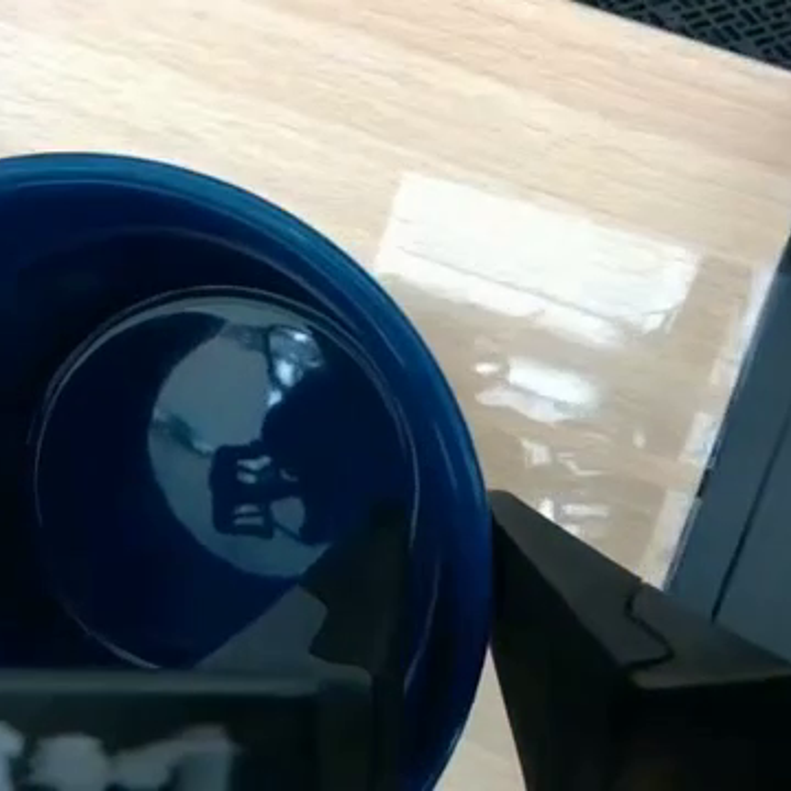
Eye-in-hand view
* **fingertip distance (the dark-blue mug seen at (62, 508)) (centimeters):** 8.1
